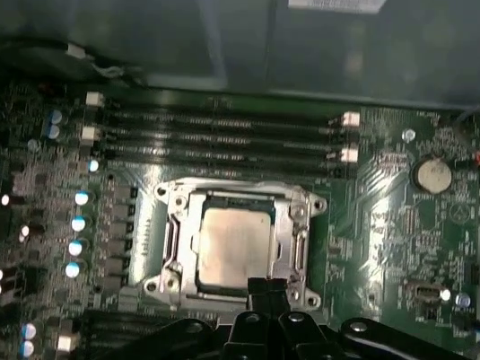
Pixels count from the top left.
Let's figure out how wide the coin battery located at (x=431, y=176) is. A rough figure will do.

Approx. 0.02 m.

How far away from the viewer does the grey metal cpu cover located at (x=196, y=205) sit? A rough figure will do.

Approx. 0.21 m.

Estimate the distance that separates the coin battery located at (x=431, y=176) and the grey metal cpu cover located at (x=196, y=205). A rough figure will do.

Approx. 0.14 m.

